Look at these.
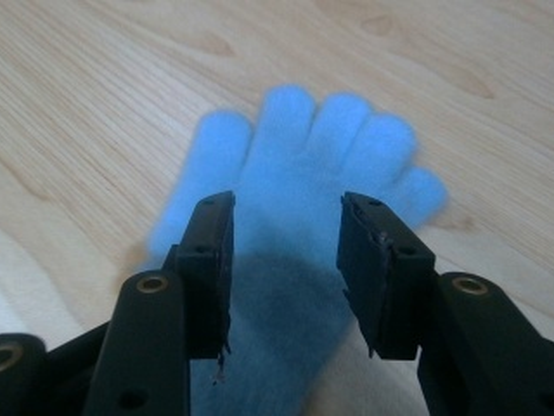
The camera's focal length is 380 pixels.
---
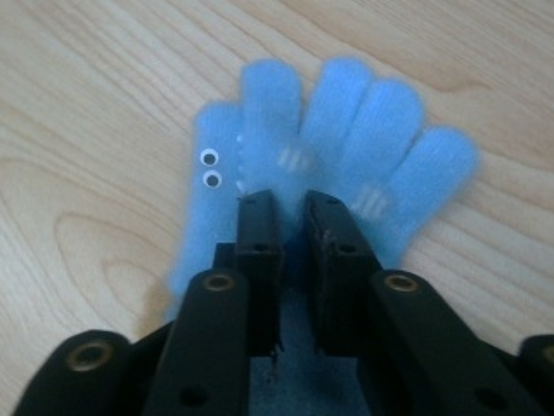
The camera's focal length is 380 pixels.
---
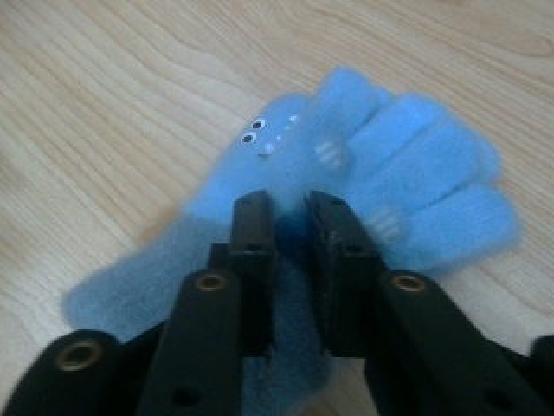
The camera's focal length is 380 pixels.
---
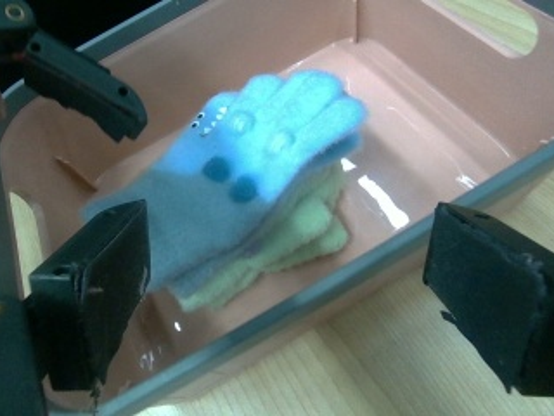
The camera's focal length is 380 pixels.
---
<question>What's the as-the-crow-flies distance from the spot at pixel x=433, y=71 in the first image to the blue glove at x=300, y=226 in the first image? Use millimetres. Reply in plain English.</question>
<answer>From the spot at pixel x=433, y=71 in the first image to the blue glove at x=300, y=226 in the first image it is 111 millimetres.</answer>
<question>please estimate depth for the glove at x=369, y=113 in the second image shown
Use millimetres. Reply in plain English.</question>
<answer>The glove at x=369, y=113 in the second image shown is at a depth of 109 millimetres.</answer>
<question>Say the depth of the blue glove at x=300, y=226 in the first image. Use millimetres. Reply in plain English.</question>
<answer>The z-distance from the camera to the blue glove at x=300, y=226 in the first image is 99 millimetres.</answer>
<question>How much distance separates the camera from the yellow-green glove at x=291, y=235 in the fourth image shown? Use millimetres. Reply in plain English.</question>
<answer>In camera coordinates, the yellow-green glove at x=291, y=235 in the fourth image shown has a depth of 187 millimetres.</answer>
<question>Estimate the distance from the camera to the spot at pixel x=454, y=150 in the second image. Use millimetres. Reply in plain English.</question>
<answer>The spot at pixel x=454, y=150 in the second image has a depth from the camera of 122 millimetres.</answer>
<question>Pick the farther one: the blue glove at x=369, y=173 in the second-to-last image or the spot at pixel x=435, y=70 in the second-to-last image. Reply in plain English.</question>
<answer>Of the blue glove at x=369, y=173 in the second-to-last image and the spot at pixel x=435, y=70 in the second-to-last image, the one farther from the camera is the spot at pixel x=435, y=70 in the second-to-last image.</answer>
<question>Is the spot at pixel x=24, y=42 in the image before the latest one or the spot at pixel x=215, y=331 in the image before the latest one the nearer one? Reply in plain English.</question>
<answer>The nearer to the camera, of the spot at pixel x=24, y=42 in the image before the latest one and the spot at pixel x=215, y=331 in the image before the latest one, is the spot at pixel x=215, y=331 in the image before the latest one.</answer>
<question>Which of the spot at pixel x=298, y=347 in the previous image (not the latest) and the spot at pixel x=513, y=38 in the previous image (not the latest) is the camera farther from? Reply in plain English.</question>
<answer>Comparing how far the spot at pixel x=298, y=347 in the previous image (not the latest) and the spot at pixel x=513, y=38 in the previous image (not the latest) are from the camera, the farther is the spot at pixel x=513, y=38 in the previous image (not the latest).</answer>
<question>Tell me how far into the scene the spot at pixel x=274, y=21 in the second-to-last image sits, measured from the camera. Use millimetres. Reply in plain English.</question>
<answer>The distance from the camera to the spot at pixel x=274, y=21 in the second-to-last image is 164 millimetres.</answer>
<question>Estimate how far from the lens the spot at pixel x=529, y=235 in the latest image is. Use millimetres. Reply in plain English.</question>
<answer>The depth at the spot at pixel x=529, y=235 in the latest image is 207 millimetres.</answer>
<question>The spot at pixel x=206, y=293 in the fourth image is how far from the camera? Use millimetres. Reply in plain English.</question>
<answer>Looking through the camera, the spot at pixel x=206, y=293 in the fourth image is about 181 millimetres away.</answer>
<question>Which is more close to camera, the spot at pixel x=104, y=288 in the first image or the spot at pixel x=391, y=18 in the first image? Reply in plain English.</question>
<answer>Of the spot at pixel x=104, y=288 in the first image and the spot at pixel x=391, y=18 in the first image, the one in front from the camera's view is the spot at pixel x=104, y=288 in the first image.</answer>
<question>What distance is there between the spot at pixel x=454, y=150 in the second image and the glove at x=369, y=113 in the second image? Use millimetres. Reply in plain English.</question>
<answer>Measured in 3D, the distance from the spot at pixel x=454, y=150 in the second image to the glove at x=369, y=113 in the second image is 33 millimetres.</answer>
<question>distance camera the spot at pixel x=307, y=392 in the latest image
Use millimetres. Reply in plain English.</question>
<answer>The distance from the camera to the spot at pixel x=307, y=392 in the latest image is 188 millimetres.</answer>
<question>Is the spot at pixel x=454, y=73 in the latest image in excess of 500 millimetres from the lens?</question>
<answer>No.</answer>
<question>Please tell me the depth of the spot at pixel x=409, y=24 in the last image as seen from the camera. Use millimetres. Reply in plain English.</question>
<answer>Along the camera's viewing axis, the spot at pixel x=409, y=24 in the last image is 247 millimetres out.</answer>
